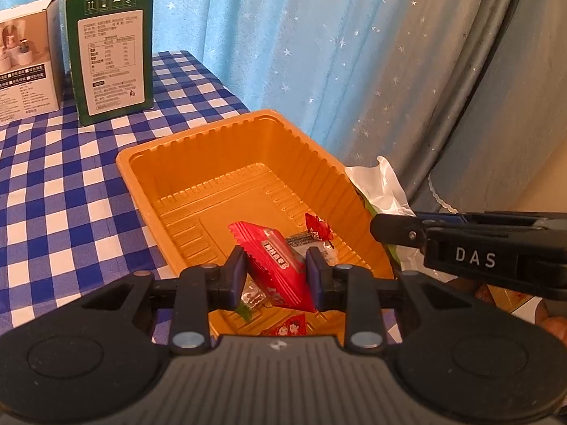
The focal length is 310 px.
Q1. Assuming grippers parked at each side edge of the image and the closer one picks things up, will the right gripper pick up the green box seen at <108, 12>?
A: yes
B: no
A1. B

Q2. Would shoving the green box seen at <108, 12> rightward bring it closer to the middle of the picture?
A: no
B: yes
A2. B

